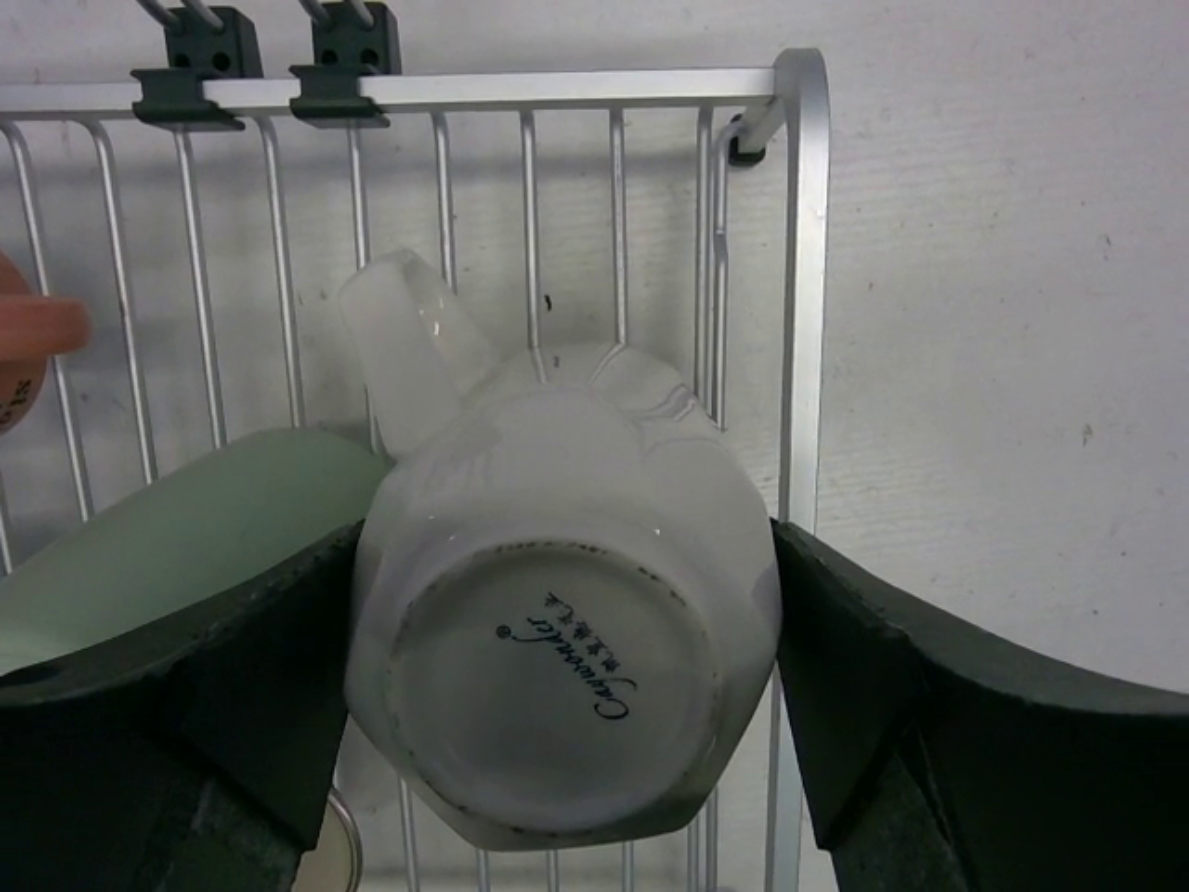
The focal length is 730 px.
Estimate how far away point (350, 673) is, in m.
0.107
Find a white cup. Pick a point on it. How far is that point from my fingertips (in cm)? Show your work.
Where the fingertips would meet: pixel (565, 571), depth ≈ 14.8 cm
White cup: pixel (567, 593), depth ≈ 10.0 cm
Ahead = object depth − fingertip depth = 10.0 − 14.8 = -4.8 cm
Right of the fingertips ≈ 0.3 cm
Down from the fingertips ≈ -0.5 cm
Distance = √(ahead² + right² + down²) = √((-4.8)² + 0.3² + (-0.5)²) = 4.8 cm
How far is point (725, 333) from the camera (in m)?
0.243
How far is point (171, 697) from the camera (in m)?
0.079
